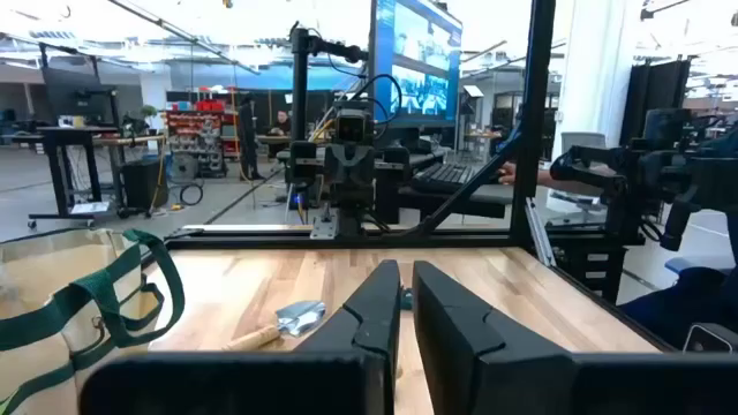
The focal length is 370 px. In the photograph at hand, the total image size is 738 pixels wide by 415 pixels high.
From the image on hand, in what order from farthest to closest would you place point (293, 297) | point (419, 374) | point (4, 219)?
1. point (4, 219)
2. point (293, 297)
3. point (419, 374)

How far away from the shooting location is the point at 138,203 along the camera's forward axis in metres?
3.394

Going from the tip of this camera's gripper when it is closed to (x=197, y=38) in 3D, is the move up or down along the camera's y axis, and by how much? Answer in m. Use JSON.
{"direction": "up", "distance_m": 1.935}

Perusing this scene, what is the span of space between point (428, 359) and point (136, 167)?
391.7cm

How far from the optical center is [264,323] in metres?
0.444

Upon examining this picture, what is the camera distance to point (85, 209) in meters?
3.125

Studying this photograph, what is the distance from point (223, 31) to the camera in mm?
4124

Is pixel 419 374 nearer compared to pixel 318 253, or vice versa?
pixel 419 374

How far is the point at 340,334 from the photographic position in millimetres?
64

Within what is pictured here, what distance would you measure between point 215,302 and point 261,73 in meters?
4.418

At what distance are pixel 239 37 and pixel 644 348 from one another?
4649mm

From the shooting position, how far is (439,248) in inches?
28.17

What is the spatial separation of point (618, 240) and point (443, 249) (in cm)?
38.7

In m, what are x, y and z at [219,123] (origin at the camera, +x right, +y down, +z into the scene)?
(-1.711, -0.977, 4.171)

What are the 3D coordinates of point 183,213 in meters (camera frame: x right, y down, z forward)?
(-1.629, 0.025, 3.216)

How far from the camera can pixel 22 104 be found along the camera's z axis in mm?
3821

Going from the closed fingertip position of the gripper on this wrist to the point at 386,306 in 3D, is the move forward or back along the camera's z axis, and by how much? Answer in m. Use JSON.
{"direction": "back", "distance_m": 0.034}

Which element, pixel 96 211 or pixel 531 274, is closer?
pixel 531 274

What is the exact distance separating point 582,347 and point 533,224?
1.087 ft

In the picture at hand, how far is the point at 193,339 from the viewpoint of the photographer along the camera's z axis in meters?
0.409

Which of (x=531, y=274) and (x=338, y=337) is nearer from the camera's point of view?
(x=338, y=337)

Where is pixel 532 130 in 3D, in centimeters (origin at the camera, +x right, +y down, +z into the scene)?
(30.3, -15.2, 70.5)

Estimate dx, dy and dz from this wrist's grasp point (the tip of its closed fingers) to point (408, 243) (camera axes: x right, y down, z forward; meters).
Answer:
(0.060, 0.044, 0.612)

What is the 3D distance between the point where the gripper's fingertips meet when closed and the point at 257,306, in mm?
418

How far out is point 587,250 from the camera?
0.767 m

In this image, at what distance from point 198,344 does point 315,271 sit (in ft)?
0.709

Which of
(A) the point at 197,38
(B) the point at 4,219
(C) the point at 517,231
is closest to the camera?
(C) the point at 517,231
